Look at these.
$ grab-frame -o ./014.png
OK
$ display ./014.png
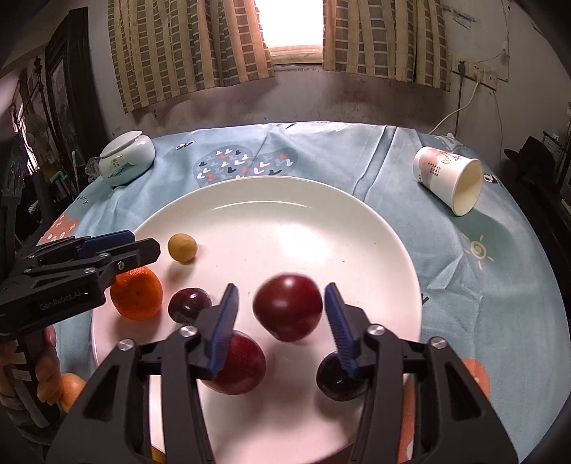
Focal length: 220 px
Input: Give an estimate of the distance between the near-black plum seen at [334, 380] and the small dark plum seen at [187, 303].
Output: Around 10.4cm.
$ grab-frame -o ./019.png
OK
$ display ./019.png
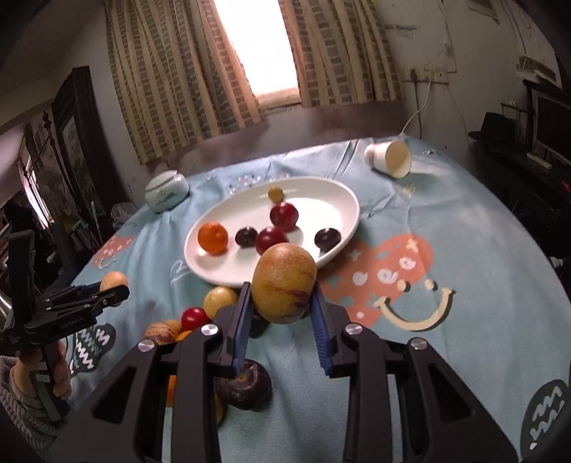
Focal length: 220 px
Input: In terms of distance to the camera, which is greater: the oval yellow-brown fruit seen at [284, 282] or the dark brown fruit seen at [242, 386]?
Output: The dark brown fruit.
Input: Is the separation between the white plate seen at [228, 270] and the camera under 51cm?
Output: Yes.
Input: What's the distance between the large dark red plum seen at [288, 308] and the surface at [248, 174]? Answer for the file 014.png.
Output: Around 24.1cm.
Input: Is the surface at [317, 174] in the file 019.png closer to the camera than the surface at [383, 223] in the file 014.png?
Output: No.
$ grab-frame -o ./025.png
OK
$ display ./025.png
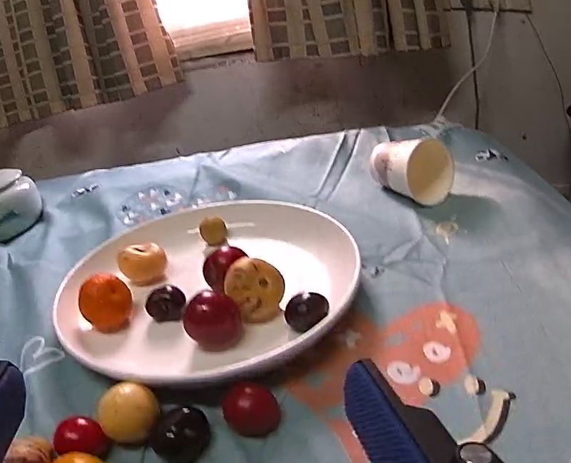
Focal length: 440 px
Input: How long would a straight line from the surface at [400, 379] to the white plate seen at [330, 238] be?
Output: Around 16.0cm.
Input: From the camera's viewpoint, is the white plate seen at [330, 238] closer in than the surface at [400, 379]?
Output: No.
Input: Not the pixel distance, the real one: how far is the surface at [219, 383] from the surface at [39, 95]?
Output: Around 105.7cm.
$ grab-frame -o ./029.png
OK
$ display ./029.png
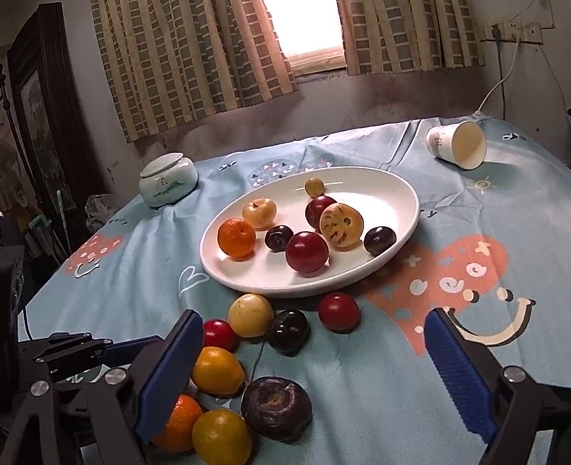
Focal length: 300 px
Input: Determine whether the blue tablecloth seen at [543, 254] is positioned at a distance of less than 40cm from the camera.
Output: Yes.
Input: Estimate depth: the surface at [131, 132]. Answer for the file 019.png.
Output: Around 103.8cm.
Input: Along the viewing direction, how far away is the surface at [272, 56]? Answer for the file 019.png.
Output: Around 80.3cm.
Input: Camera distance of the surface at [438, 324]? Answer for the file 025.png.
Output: Around 29.8cm.
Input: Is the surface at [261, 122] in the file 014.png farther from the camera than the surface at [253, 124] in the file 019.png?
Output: No.
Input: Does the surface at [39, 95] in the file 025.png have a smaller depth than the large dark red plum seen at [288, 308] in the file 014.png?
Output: No.
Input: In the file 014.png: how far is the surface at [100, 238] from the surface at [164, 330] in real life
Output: Around 9.8cm.
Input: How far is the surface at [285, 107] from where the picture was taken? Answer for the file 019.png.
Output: Around 95.3cm.
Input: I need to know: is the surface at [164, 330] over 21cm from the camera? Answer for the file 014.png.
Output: No.
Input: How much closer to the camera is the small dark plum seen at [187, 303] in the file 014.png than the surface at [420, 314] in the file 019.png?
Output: 2.3cm.
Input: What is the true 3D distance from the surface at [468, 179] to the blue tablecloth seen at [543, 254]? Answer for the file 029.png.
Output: Around 17.9cm.
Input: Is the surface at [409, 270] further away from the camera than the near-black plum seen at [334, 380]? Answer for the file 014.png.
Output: Yes.
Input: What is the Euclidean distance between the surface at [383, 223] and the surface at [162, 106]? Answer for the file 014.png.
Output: Around 122.9cm.
